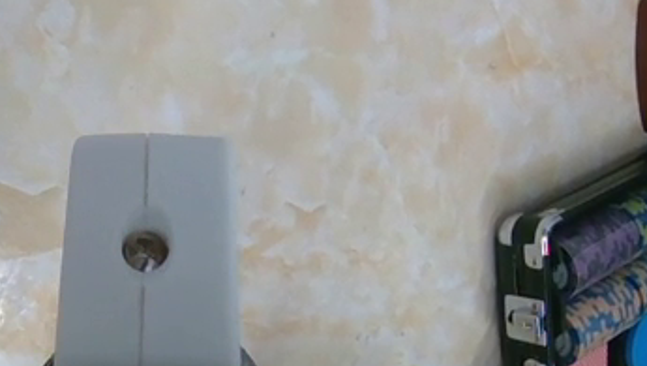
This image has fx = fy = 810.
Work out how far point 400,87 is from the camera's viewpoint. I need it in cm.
I'd estimate 44.8 cm.
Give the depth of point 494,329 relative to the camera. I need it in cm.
Its depth is about 52.9 cm.
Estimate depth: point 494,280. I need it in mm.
Looks like 524 mm.
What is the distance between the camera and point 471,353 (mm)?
Approximately 515 mm.
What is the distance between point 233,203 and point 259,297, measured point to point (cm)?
I get 29.8 cm.
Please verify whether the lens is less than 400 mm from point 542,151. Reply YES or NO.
NO
